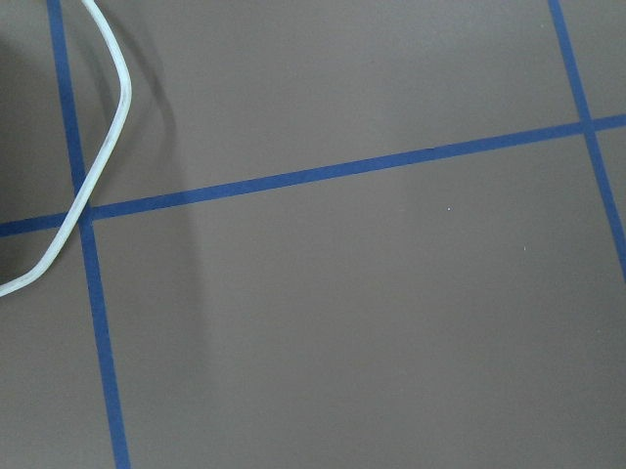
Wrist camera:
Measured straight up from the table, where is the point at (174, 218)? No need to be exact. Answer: Approximately 0 centimeters.
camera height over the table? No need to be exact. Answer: Approximately 34 centimeters.
